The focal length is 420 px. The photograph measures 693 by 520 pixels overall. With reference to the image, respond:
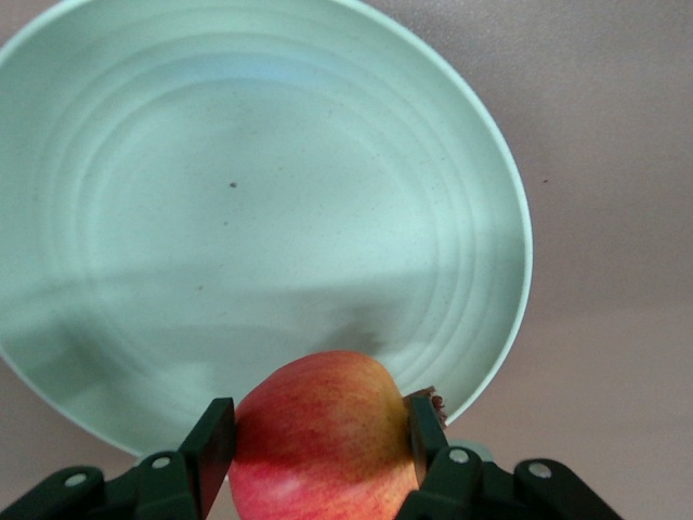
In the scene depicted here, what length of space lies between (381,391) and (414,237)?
6.6cm

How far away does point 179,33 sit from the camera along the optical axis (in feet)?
0.464

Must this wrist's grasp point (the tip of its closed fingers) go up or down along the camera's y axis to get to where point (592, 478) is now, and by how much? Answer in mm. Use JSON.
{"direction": "down", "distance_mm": 76}

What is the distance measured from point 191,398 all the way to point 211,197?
111mm

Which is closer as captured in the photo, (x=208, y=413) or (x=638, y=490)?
(x=208, y=413)

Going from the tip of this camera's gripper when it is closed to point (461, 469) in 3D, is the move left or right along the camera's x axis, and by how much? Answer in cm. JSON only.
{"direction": "right", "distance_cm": 3.9}

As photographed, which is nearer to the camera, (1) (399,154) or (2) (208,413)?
(2) (208,413)

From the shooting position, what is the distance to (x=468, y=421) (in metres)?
0.237

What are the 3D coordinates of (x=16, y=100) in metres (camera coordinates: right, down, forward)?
(-0.117, -0.057, 0.146)

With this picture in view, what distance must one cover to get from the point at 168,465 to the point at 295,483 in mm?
45

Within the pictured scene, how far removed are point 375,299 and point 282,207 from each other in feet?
0.197

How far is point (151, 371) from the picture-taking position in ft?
0.694

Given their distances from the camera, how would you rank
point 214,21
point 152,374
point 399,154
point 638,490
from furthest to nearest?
point 638,490, point 152,374, point 399,154, point 214,21

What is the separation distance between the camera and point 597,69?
0.512 ft

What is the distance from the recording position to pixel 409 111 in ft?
0.505

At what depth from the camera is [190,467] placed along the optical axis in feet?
0.379

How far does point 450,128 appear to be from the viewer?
15.4cm

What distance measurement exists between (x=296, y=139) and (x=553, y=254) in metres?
0.126

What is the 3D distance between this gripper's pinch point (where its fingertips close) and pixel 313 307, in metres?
0.051

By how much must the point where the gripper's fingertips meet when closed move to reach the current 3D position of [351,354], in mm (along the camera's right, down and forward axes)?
(12, -21, 10)

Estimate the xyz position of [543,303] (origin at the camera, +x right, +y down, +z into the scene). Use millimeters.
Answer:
(94, 20, 203)

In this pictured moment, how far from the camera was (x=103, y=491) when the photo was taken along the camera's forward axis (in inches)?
4.11

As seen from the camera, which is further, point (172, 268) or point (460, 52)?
point (172, 268)

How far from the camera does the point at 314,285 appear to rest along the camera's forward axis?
0.631 ft

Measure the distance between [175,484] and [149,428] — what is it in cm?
13.8

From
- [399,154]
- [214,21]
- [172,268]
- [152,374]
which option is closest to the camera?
[214,21]

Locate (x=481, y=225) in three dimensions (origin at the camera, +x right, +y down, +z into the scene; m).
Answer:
(0.054, -0.015, 0.171)
